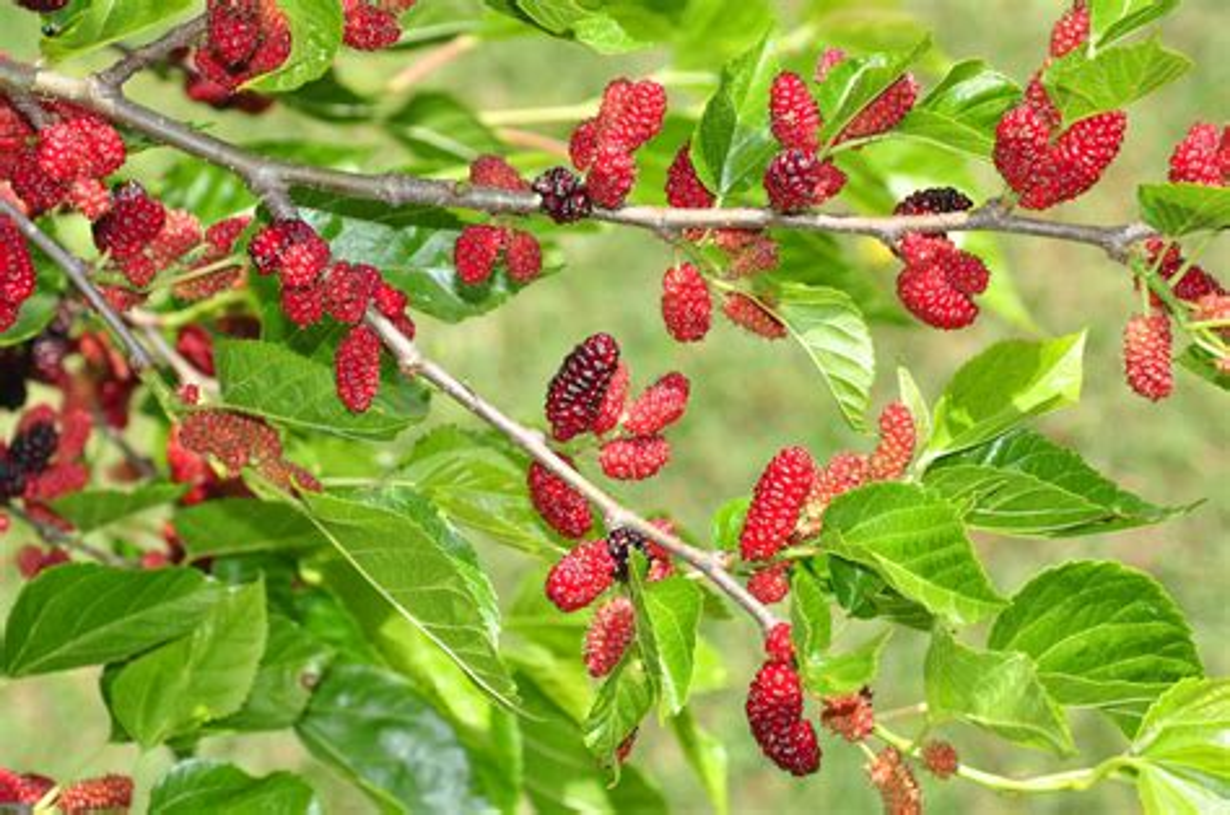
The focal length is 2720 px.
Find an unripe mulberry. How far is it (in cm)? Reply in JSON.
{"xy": [777, 504], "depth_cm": 51.6}
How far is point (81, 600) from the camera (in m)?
0.595
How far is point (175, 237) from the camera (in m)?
0.580
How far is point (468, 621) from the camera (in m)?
0.506
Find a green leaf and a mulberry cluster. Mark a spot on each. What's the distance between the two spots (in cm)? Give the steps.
Green leaf: pixel (1036, 489), depth ≈ 52.0 cm
Mulberry cluster: pixel (782, 709), depth ≈ 50.0 cm
Offset in the image plane ≈ 6.4 cm
Depth offset = 52.0 - 50.0 = 2.0 cm
Total distance = sqrt(offset in the image plane^2 + depth offset^2) = sqrt(6.4^2 + 2.0^2) = 6.7 cm
